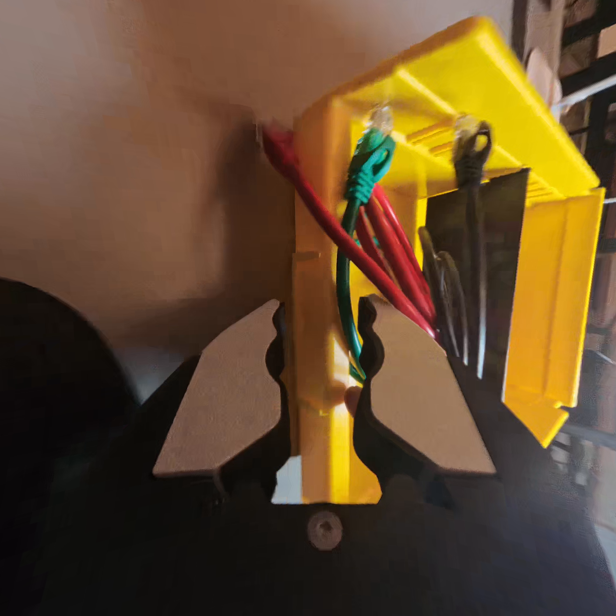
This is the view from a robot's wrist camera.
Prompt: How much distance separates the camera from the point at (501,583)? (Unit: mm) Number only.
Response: 40

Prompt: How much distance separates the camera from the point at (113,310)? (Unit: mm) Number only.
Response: 129

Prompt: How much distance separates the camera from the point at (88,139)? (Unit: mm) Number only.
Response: 120

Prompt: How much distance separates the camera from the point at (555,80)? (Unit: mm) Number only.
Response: 433

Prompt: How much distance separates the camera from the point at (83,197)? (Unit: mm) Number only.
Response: 121

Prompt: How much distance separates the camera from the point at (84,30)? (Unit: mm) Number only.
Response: 117

